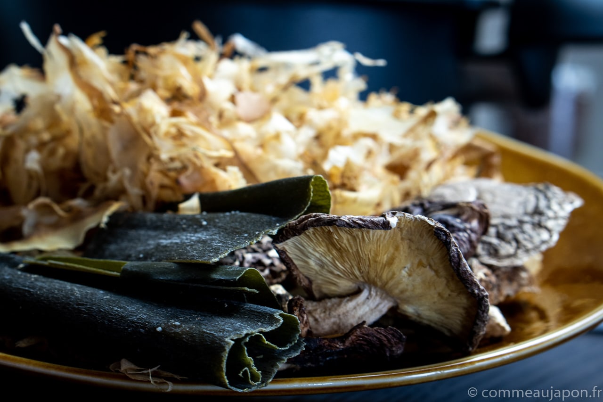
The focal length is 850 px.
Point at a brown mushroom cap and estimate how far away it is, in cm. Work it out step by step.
Position in the image: (388, 266)
Opposite edges: (281, 230), (488, 302)
Span in the image = √((488 − 281)² + (302 − 230)²) = 219 px
Physical span ≈ 4.7 cm
Depth = focal length × physical span ÷ span in the image = 850 × 4.7 ÷ 219 = 18.2 cm
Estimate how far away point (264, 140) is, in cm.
24.1
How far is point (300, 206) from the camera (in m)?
0.19
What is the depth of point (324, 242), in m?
0.18
